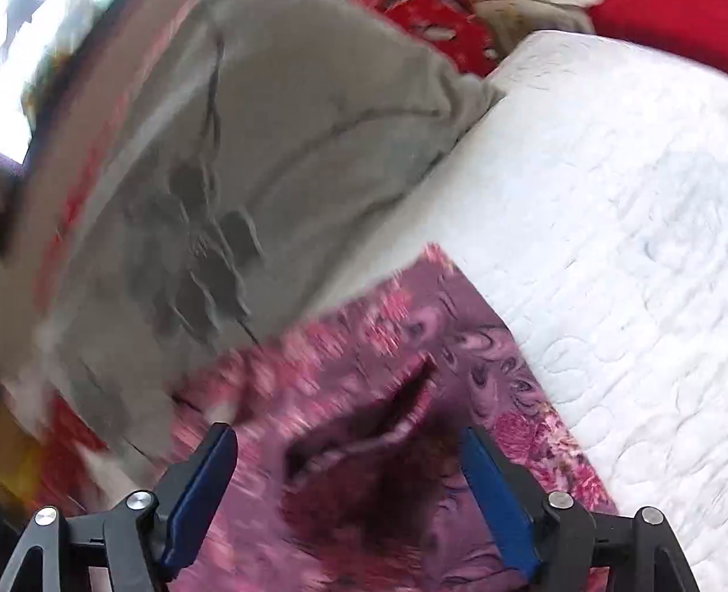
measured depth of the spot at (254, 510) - 181 mm.
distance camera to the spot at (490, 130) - 258 mm.
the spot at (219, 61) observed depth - 230 mm.
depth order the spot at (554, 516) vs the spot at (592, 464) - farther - The spot at (592, 464).
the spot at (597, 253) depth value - 152 mm.
